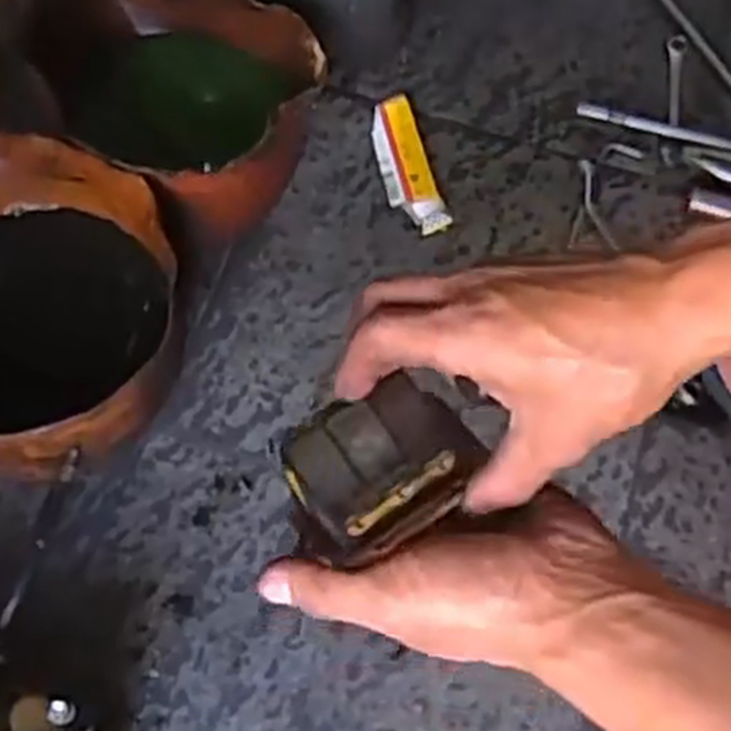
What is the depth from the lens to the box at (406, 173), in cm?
75.1
